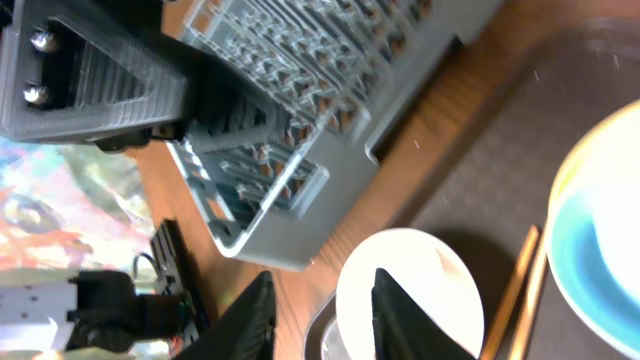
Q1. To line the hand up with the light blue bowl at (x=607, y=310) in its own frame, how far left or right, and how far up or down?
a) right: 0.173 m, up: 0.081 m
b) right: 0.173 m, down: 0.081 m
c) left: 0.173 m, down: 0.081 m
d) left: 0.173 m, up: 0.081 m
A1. b)

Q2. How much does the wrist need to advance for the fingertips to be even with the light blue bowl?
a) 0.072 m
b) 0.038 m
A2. a)

